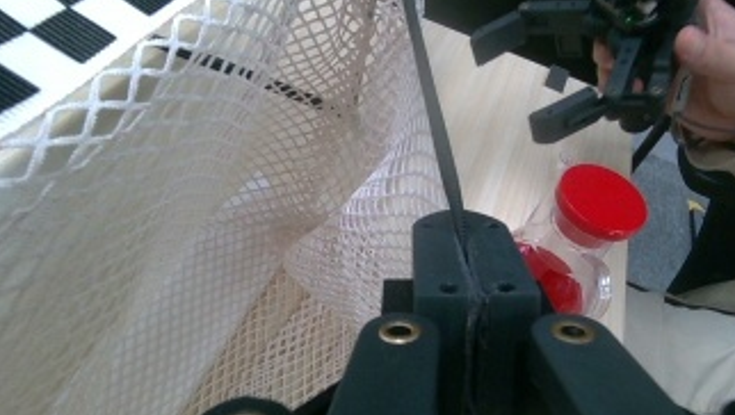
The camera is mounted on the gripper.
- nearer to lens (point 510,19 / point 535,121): point 535,121
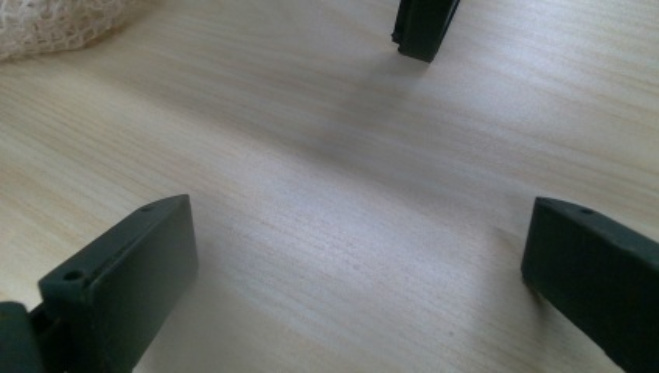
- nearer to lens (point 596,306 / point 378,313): point 596,306
